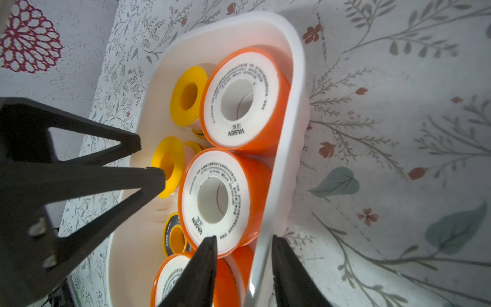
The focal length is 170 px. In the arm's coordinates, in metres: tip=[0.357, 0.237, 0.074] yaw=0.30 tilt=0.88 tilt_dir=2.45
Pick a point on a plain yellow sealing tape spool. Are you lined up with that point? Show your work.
Plain yellow sealing tape spool: at (174, 154)
Spot straight below the gripper: (284, 230)
Gap right in the picture ≈ -0.090 m
Gap up in the picture ≈ 0.062 m
Picture right, in the arm's axes = (cos(yaw), sin(yaw)) = (cos(0.30), sin(0.30)) = (0.955, 0.296)
Picture up, in the arm's axes = (-sin(yaw), cos(yaw)) = (-0.296, 0.955)
Move = gap right × picture right + gap up × picture up = -0.090 × (0.955, 0.296) + 0.062 × (-0.296, 0.955) = (-0.104, 0.033) m
Goal = tip + move = (0.357, 0.237) + (-0.104, 0.033) = (0.253, 0.270) m
Length of the move = √((-0.104)² + 0.033²) = 0.109 m
Lined up (within 0.02 m)? 0.109 ≥ 0.02, so no
